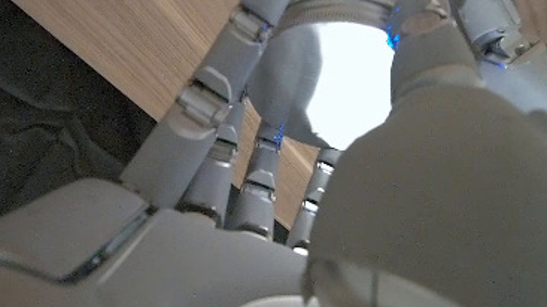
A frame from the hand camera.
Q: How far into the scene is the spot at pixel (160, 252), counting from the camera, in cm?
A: About 6.1 cm from the camera.
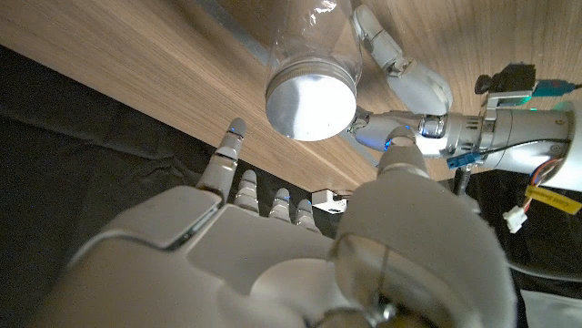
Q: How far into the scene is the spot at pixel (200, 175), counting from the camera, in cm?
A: About 41.2 cm from the camera.
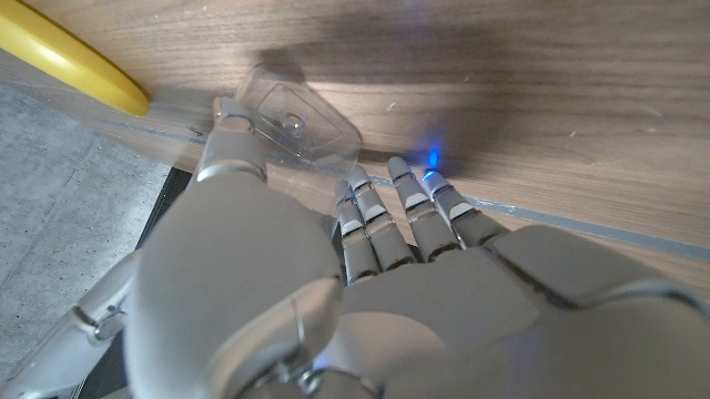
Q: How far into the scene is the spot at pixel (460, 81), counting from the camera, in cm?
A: About 10.4 cm from the camera.
